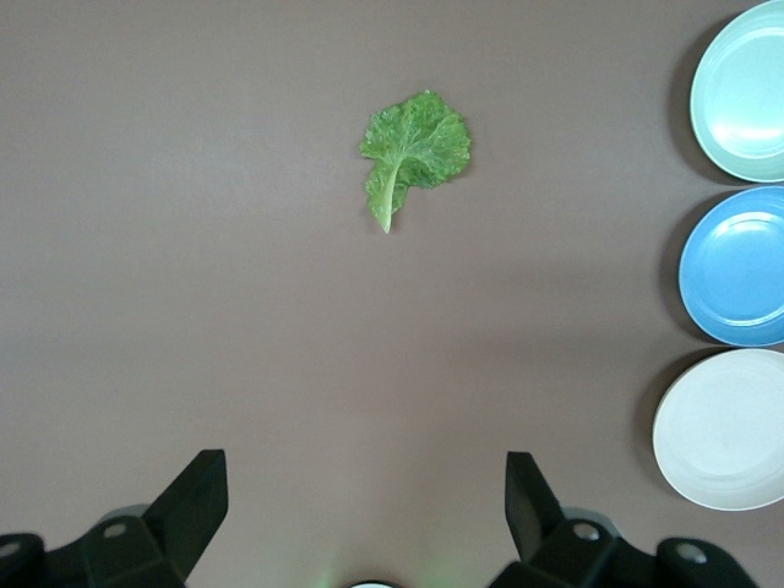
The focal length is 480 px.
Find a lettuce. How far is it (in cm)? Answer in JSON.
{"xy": [414, 147], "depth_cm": 56.9}
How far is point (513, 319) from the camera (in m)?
0.622
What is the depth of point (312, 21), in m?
0.565
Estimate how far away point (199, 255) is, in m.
0.620
